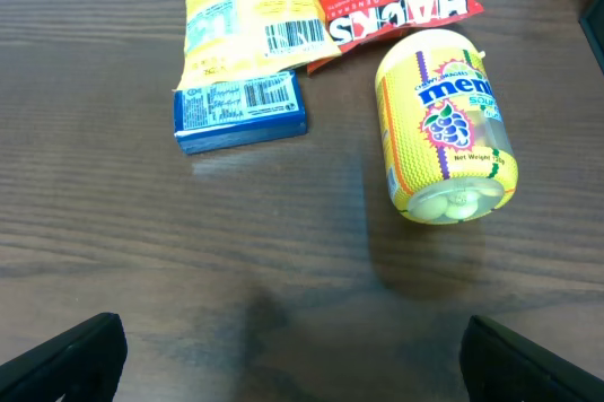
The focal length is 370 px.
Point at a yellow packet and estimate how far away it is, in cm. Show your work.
Pixel: (253, 38)
Endpoints: (185, 44), (335, 44)
Apparent size = 335 - 185 = 150 px
Real size: about 10.1 cm
Distance = focal length * real size / apparent size = 370 * 10.1 / 150 = 24.9 cm
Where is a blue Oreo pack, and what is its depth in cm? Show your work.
Pixel: (239, 112)
Endpoints: (174, 123), (301, 101)
Apparent size = sqrt((301 - 174)^2 + (123 - 101)^2) = 129 px
Real size: about 7.5 cm
Distance = focal length * real size / apparent size = 370 * 7.5 / 129 = 21.5 cm
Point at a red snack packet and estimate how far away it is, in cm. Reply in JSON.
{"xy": [362, 20], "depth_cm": 24.2}
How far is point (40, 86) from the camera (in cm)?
27.2
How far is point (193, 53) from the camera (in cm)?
24.4
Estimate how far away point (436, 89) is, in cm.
16.6
